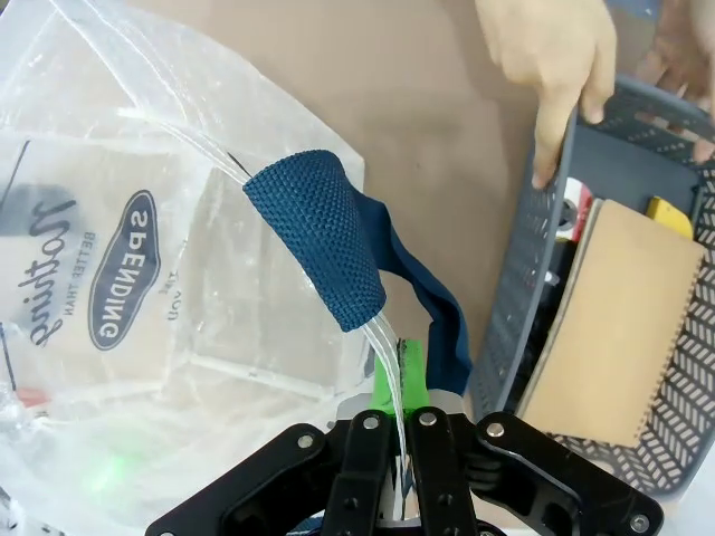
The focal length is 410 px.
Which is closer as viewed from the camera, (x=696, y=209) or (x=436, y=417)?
(x=436, y=417)

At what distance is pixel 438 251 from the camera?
13.51 inches

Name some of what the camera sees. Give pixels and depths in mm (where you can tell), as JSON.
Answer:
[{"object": "navy strap handle", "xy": [325, 239]}, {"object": "yellow packet", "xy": [670, 213], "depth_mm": 275}]

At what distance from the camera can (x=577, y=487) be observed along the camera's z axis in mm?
72

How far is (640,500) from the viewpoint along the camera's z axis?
63 mm

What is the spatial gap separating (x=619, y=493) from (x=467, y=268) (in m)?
0.283

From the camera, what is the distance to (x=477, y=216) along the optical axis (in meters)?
0.334

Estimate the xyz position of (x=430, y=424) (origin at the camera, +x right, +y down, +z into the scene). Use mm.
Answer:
(21, 38, 101)

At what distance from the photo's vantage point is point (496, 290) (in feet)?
1.087

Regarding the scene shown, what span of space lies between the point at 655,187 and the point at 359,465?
0.360m

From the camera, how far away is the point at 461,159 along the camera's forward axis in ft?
1.077

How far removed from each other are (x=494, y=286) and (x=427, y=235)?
0.241 ft

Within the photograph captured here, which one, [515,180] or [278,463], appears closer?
[278,463]

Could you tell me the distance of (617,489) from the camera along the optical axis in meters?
0.068

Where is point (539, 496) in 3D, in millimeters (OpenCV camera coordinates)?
(45, 52, 82)

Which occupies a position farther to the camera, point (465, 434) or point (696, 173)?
point (696, 173)

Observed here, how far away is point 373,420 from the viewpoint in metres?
0.106

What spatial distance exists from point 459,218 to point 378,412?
0.855 feet
